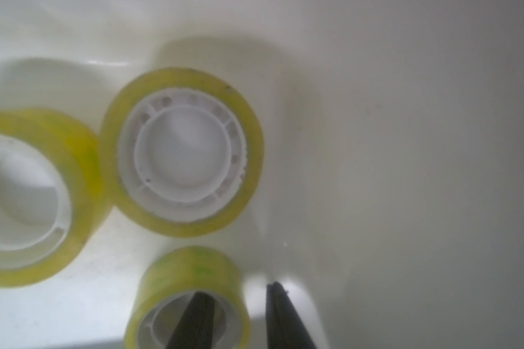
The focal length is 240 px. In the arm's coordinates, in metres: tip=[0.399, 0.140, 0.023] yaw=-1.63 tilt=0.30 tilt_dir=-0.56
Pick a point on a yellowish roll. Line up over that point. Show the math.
Yellowish roll: at (188, 280)
Spot straight below the gripper: (240, 295)
Offset right in the image ~ -0.019 m
Offset up in the image ~ 0.016 m
Image right, in the arm's axes = (cos(yaw), sin(yaw)) = (cos(-1.63), sin(-1.63)) = (-0.059, -0.998)
Image up, in the arm's axes = (-sin(yaw), cos(yaw)) = (0.998, -0.059)
Move = offset right * image right + offset up * image up = -0.019 * (-0.059, -0.998) + 0.016 * (0.998, -0.059) = (0.017, 0.018) m
Goal = tip + move = (0.399, 0.140) + (0.017, 0.018) = (0.416, 0.158) m
Distance to move = sqrt(0.017**2 + 0.018**2) = 0.025 m
Lined up before moving (within 0.02 m)? 0.025 >= 0.02, so no
